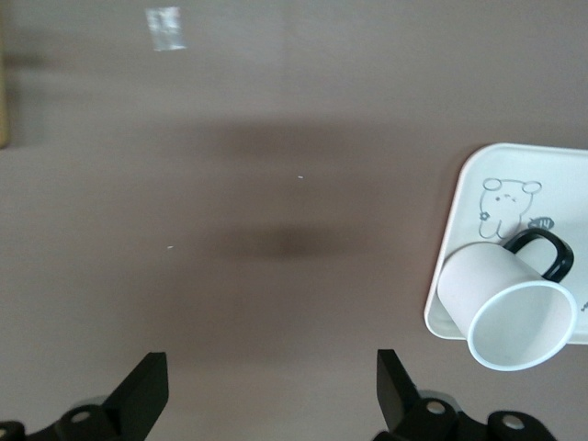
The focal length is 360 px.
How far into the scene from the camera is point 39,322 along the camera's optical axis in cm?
37.8

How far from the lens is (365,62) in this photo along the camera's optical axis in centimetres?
29.6

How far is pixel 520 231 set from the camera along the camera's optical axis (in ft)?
1.131

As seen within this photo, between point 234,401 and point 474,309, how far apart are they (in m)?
0.301

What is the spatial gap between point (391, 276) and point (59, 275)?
13.44 inches

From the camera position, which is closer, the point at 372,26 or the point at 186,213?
the point at 372,26

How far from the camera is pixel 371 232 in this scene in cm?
35.6

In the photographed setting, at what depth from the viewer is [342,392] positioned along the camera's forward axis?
1.432 feet

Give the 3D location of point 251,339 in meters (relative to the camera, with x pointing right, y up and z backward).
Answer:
(-0.051, -0.129, -0.399)

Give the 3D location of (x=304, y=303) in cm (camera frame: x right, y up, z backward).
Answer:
(0.8, -8.5, -38.4)

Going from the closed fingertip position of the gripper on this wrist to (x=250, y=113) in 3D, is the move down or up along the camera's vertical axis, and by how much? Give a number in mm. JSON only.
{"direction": "up", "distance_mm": 158}

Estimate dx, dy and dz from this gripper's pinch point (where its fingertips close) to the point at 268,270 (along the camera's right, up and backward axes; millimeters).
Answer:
(-19, 15, -202)

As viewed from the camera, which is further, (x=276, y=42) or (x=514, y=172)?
(x=514, y=172)

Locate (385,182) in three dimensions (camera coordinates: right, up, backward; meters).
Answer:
(0.084, 0.040, -0.337)

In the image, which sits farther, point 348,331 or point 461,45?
point 348,331

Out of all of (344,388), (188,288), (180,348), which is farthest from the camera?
(344,388)

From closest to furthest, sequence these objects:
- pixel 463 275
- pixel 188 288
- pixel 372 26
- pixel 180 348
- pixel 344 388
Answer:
pixel 372 26 → pixel 463 275 → pixel 188 288 → pixel 180 348 → pixel 344 388

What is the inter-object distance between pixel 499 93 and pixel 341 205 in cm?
17.0

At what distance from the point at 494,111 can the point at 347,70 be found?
13.9 cm

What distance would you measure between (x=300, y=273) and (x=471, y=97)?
22.8 cm

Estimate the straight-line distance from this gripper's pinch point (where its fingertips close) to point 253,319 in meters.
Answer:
0.231

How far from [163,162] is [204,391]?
278 mm

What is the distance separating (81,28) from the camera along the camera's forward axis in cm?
27.7

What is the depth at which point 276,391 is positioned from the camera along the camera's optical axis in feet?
1.413

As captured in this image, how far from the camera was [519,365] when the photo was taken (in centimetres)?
32.3

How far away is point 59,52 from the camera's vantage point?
0.283 meters

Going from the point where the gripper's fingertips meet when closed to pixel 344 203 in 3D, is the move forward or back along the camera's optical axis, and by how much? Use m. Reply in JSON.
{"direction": "forward", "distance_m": 0.179}
